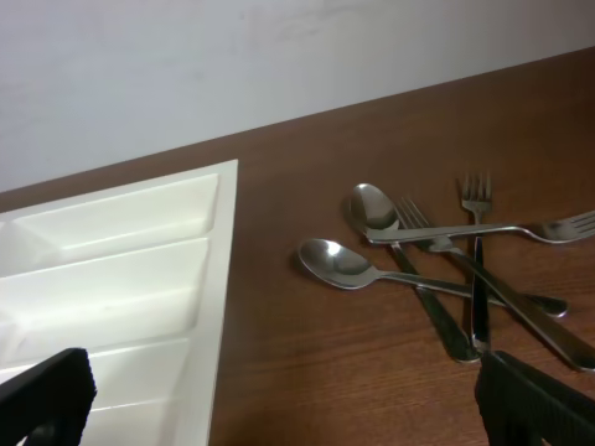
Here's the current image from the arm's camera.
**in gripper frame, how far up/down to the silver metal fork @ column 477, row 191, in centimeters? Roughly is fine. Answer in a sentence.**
The up/down offset of the silver metal fork @ column 477, row 191 from the tool axis, in the gripper frame, is 6 centimetres down.

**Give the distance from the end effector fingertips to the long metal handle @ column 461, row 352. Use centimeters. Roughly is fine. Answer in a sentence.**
The Euclidean distance from the gripper fingertips to the long metal handle @ column 461, row 352 is 20 centimetres.

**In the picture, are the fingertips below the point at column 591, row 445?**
No.

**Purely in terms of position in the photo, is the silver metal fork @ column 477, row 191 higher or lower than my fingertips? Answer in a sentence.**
In the photo, the silver metal fork @ column 477, row 191 appears higher than the fingertips.

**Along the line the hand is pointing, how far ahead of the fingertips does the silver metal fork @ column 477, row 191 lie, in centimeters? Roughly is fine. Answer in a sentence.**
The remaining forward travel before the fingers are even with the silver metal fork @ column 477, row 191 is 29 centimetres.

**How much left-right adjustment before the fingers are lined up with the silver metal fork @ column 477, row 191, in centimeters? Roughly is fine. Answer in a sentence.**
To be in line with the silver metal fork @ column 477, row 191, the fingertips should slide 19 centimetres to the right.

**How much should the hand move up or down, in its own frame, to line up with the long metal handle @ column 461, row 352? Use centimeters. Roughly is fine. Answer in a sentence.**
The gripper's vertical error to the long metal handle @ column 461, row 352, expressed in its own frame, is 11 centimetres down.

